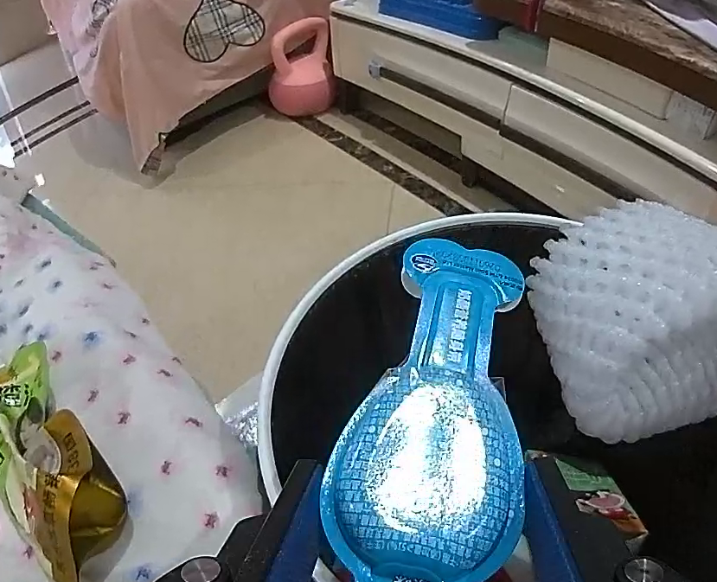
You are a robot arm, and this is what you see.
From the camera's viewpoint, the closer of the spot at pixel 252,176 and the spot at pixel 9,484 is the spot at pixel 9,484.
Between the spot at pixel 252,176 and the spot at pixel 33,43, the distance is 2.605 metres.
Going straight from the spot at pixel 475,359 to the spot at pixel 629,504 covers 0.166 metres.
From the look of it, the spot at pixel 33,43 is 2.588 metres from the camera.
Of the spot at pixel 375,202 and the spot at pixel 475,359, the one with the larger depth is the spot at pixel 375,202.
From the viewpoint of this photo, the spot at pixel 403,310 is 0.251 metres away.
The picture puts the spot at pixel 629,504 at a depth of 0.224 metres.
